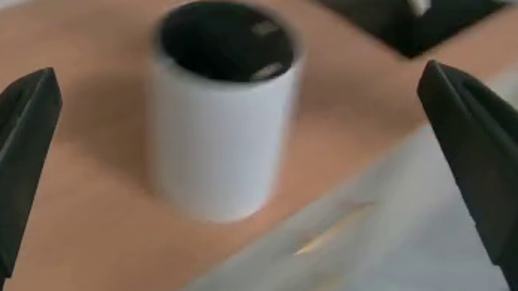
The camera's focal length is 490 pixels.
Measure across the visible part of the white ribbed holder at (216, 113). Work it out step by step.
True span ≈ 12.9 cm
Opposite edges: (151, 106), (289, 122)
Span in the image = sqrt((289 - 151)^2 + (122 - 106)^2) = 139 px
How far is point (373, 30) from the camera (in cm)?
83.6
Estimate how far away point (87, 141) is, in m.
0.608
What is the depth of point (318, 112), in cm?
67.8
